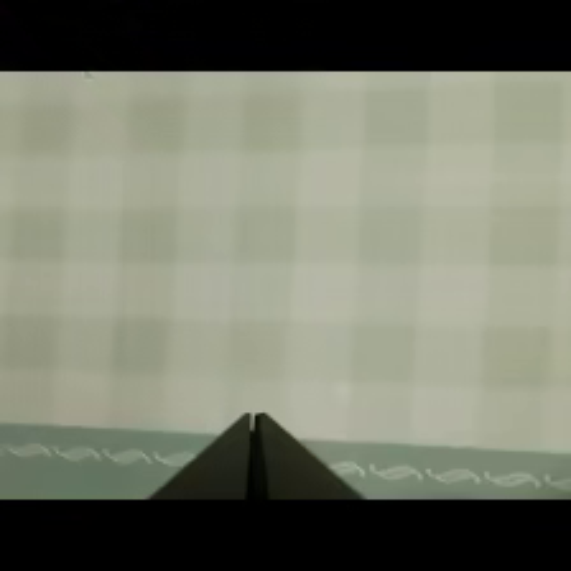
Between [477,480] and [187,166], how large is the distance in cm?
28.1

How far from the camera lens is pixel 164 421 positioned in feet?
1.315

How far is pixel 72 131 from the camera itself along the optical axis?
414 millimetres

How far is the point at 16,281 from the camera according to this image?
420mm

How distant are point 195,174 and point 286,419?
0.178 meters

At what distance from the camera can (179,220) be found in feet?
1.321

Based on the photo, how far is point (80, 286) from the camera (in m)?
0.413

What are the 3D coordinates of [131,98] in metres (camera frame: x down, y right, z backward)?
(-0.152, -0.081, -0.407)

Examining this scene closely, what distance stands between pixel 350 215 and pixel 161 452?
0.205m

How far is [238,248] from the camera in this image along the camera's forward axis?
0.396 m

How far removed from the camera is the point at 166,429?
0.401 m

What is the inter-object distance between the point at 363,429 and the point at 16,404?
24.3 centimetres

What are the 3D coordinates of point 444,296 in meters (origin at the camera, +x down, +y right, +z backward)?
(-0.013, 0.125, -0.372)

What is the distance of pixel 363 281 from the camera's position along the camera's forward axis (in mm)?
381

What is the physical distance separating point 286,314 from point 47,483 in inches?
8.14

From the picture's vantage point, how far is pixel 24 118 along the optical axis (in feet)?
1.375

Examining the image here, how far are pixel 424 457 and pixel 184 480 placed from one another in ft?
0.895

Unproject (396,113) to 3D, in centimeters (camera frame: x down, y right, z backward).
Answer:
(-13.1, 9.5, -37.6)
